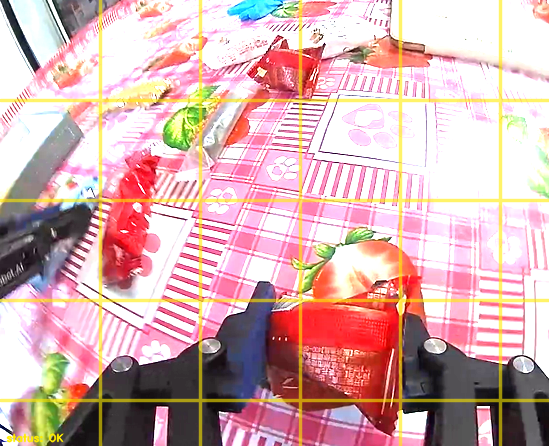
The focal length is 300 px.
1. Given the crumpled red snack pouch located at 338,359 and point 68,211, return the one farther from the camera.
Point 68,211
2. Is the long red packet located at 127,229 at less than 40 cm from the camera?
Yes
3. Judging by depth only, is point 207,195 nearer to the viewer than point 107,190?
Yes
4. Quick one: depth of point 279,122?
~19.8 cm
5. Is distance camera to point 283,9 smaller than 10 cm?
No
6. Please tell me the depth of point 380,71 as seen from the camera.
~21.2 cm
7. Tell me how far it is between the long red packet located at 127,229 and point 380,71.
~21.8 cm
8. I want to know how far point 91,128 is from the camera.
~27.2 cm
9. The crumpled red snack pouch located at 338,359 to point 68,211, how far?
~18.6 cm
